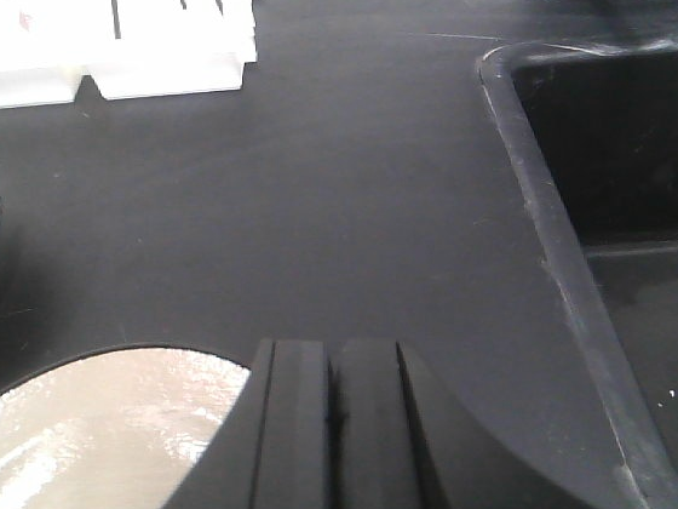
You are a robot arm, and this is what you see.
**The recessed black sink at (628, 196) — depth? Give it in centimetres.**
The recessed black sink at (628, 196) lies at roughly 67.6 cm from the camera.

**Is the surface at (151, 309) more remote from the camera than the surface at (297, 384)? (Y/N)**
Y

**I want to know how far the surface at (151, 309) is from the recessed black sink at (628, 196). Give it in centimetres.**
Between the surface at (151, 309) and the recessed black sink at (628, 196), the distance is 53.7 cm.

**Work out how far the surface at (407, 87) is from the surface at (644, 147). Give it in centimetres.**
The distance separating the surface at (407, 87) and the surface at (644, 147) is roughly 27.2 cm.

